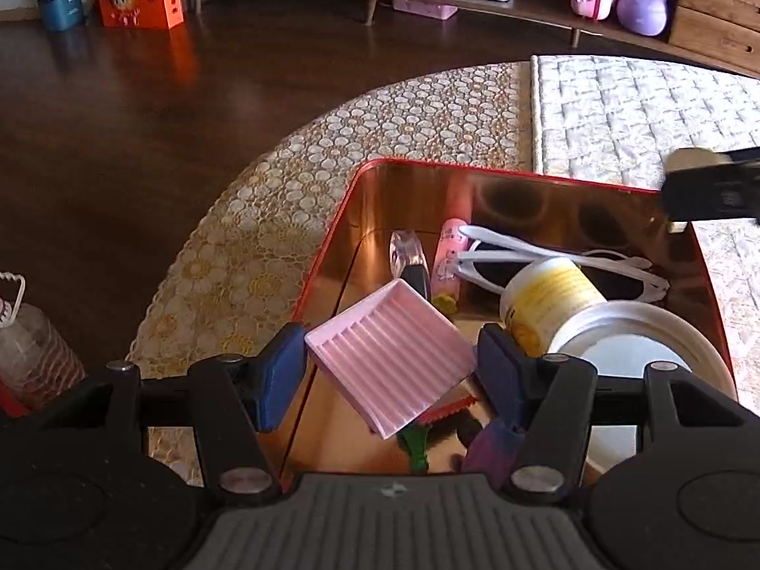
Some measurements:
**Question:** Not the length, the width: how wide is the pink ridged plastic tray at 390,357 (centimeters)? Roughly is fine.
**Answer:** About 4 centimeters, judging by the image.

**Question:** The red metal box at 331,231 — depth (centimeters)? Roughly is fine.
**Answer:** Somewhere near 23 centimeters.

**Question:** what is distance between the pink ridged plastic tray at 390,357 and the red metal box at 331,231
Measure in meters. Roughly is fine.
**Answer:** I'd say 0.09 meters.

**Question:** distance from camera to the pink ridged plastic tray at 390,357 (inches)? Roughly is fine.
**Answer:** Roughly 6 inches.

